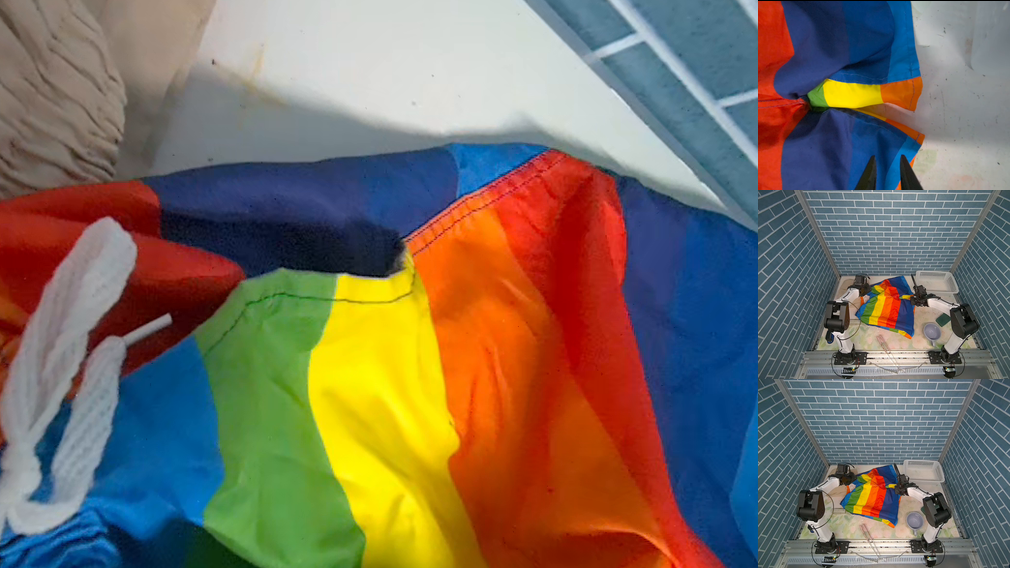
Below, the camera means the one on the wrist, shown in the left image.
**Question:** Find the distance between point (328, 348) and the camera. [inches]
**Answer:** about 8.2 in

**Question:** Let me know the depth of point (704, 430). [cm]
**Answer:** about 37.9 cm

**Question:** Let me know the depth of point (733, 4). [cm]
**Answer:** about 34.4 cm

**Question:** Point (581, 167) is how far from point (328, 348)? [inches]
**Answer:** about 6.3 in

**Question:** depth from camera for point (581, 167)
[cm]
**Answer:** about 31.6 cm

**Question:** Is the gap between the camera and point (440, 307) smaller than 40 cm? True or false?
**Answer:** true

